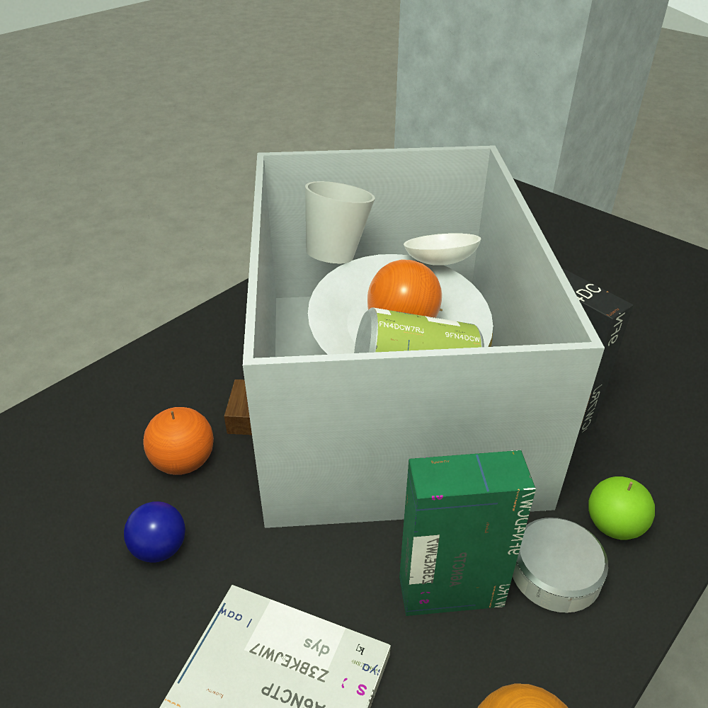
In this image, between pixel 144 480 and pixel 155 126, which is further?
pixel 155 126

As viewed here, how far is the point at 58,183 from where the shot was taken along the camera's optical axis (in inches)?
112.01

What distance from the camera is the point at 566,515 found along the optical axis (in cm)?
72.0

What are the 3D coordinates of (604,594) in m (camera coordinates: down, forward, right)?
(0.225, 0.653, 0.234)

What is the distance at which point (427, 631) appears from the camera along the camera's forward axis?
0.624 m

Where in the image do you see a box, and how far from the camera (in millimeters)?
[463,530], 557 millimeters

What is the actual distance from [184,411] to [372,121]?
2.860m

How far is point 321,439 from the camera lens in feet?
2.064

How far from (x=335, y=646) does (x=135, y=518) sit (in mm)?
219

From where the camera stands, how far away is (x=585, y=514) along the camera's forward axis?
0.722m

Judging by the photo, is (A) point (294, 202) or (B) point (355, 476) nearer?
(B) point (355, 476)

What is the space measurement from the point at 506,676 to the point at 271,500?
0.262 meters

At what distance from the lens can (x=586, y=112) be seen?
6.251ft

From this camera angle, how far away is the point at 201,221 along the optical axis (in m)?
2.613

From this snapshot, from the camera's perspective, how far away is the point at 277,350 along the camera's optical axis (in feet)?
3.001

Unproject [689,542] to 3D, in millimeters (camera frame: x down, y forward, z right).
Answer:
(188, 696, 334)

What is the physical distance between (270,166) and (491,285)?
0.320 meters

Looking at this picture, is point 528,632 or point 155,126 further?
point 155,126

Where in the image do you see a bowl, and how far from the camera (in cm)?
(442, 243), 85.2 cm
